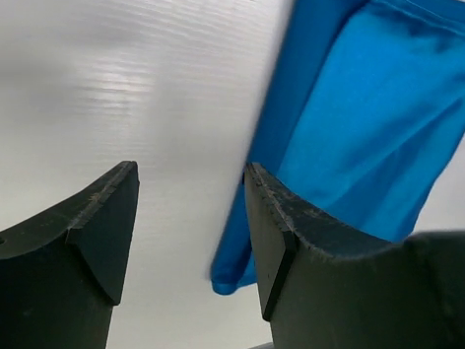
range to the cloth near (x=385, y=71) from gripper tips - 0.193 meters
